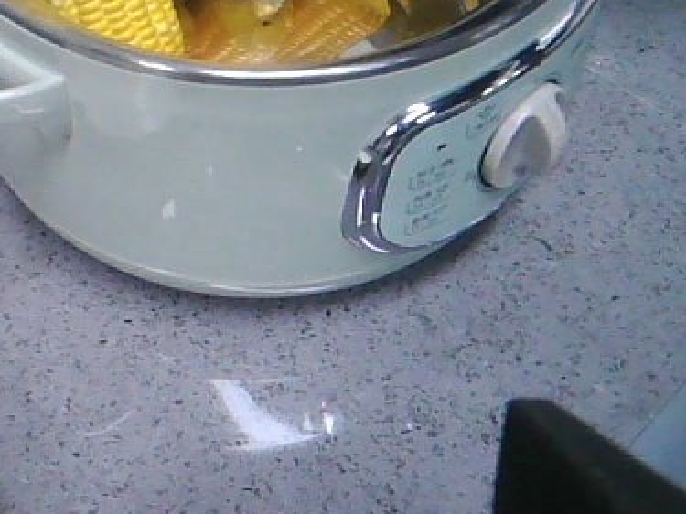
What's the remaining forward stroke to the pot? I need it in inches.
6.9 inches.
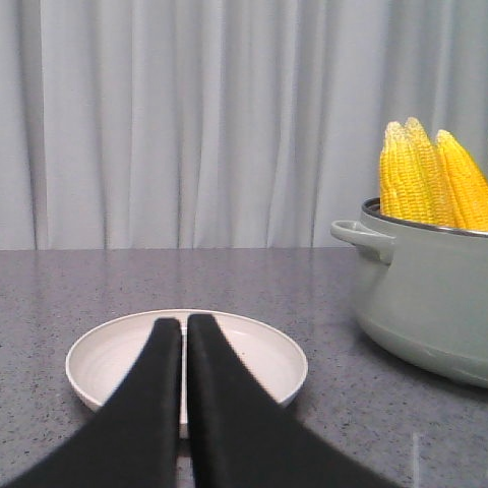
What's the remaining forward stroke to the cream plate? I need it in inches.
10.6 inches.
